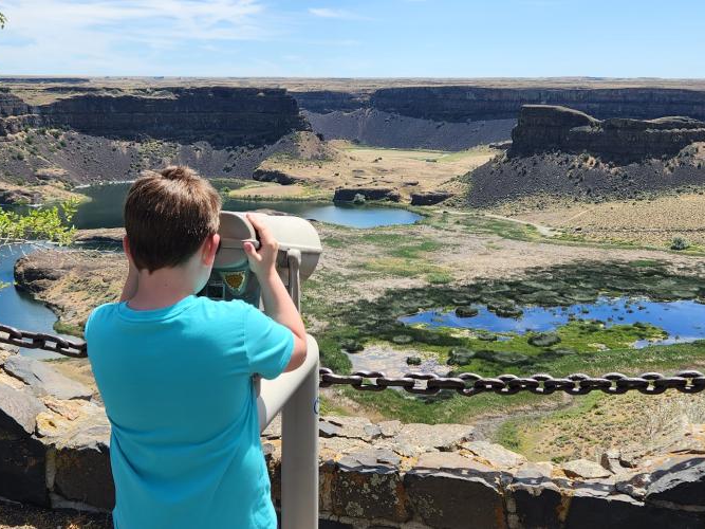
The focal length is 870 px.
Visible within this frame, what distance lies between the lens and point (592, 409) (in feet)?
63.7

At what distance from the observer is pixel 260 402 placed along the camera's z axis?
2480 millimetres

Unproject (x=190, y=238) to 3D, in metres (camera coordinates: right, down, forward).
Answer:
(-0.40, -0.06, 2.14)

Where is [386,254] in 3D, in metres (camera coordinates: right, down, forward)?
(2.04, -0.61, 53.11)

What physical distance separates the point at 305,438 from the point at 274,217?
0.74 meters

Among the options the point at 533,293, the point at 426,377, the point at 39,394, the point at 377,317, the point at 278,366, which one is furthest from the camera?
the point at 533,293

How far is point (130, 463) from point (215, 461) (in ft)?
0.84

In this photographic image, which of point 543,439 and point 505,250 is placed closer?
point 543,439

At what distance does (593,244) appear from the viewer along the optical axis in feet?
193

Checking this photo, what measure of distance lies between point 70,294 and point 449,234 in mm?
31116

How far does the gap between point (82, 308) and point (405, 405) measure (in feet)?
71.8

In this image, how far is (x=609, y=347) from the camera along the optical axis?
99.5ft

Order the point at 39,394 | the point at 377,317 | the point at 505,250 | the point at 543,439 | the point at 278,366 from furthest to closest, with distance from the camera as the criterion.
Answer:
the point at 505,250
the point at 377,317
the point at 543,439
the point at 39,394
the point at 278,366

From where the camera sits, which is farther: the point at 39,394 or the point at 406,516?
the point at 39,394

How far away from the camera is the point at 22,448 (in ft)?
14.4

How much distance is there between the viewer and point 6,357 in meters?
5.00

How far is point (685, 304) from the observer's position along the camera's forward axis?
3972 centimetres

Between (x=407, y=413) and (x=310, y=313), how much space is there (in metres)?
14.8

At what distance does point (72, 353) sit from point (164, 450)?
6.66 feet

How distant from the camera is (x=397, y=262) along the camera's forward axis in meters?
50.0

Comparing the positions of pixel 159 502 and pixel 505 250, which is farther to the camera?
pixel 505 250

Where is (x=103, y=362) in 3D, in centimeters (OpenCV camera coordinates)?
(-63, 25, 220)

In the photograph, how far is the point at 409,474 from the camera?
4.02 m
